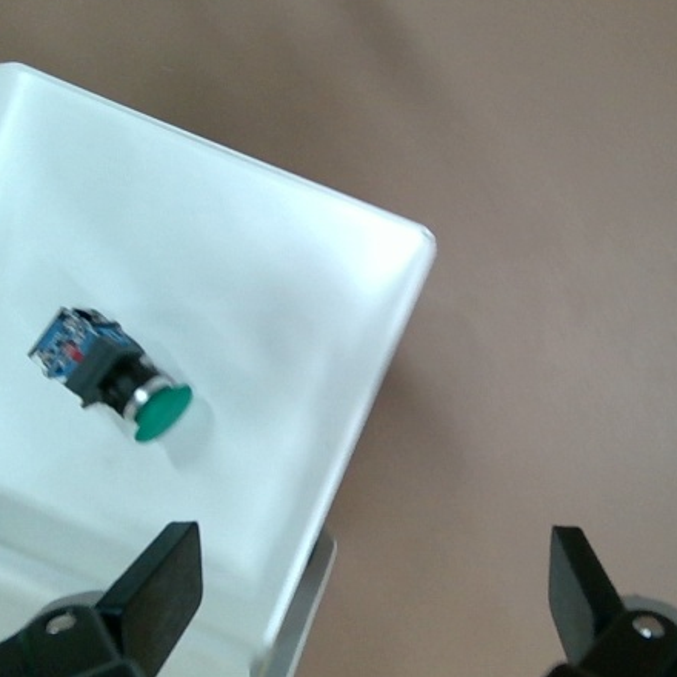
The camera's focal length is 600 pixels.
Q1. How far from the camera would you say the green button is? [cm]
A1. around 31.3 centimeters

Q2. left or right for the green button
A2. left

